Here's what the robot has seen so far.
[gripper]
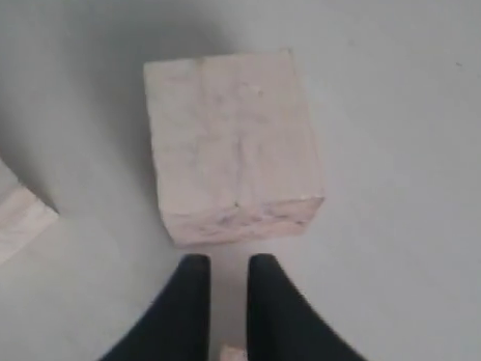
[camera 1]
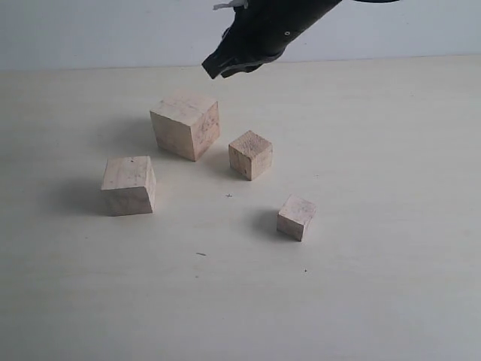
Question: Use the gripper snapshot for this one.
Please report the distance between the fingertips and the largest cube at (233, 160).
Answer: Measured from the fingertips, the largest cube at (233, 160) is 114 mm away.

